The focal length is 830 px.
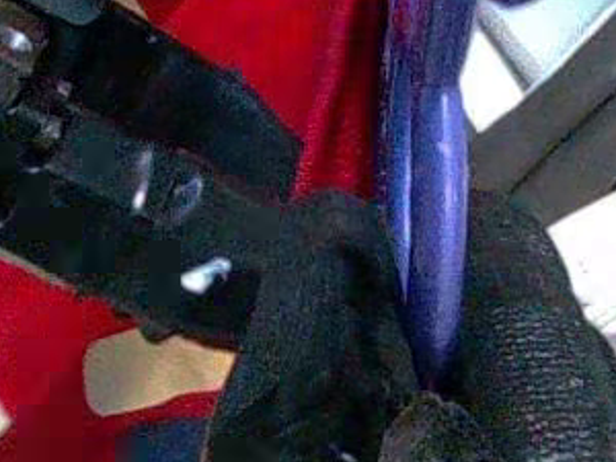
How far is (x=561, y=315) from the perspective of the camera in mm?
67

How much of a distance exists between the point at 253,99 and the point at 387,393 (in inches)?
3.74

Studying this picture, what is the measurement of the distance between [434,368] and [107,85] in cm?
9.3

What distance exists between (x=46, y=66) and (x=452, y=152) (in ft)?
0.267

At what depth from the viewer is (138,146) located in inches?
5.20

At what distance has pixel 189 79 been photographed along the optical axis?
145 mm

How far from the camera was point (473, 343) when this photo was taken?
6.7cm

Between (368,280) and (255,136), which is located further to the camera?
(255,136)

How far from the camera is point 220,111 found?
148mm

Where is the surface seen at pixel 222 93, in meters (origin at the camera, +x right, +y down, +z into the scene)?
(-0.015, -0.025, 0.147)

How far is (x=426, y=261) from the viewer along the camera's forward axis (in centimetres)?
7.1

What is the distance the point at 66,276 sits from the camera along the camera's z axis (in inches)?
5.38

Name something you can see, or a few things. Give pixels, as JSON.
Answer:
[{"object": "thin purple plastic hanger", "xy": [413, 177]}]

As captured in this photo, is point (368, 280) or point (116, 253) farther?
point (116, 253)

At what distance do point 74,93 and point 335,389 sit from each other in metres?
0.092

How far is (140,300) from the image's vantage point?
5.42 inches

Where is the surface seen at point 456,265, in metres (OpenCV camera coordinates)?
(0.013, 0.003, 0.070)
